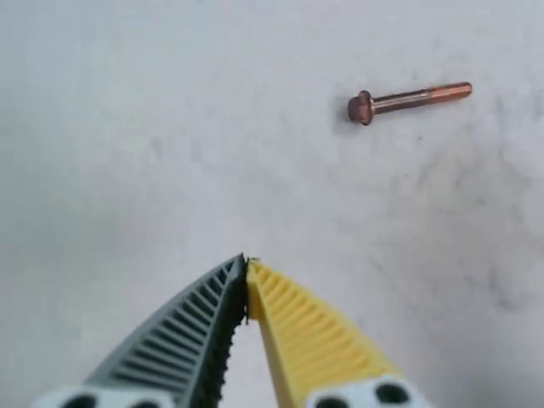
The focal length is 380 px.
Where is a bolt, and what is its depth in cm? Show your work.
Pixel: (409, 99)
Edges: (347, 112), (449, 84)
Span in pixels = √((449 − 347)² + (112 − 84)²) = 106 px
Real span ≈ 6.7 cm
Depth = focal length × real span ÷ span in pixels = 380 × 6.7 ÷ 106 = 24.0 cm
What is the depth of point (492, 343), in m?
0.216
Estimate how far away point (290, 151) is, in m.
0.235
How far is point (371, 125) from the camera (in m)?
0.239
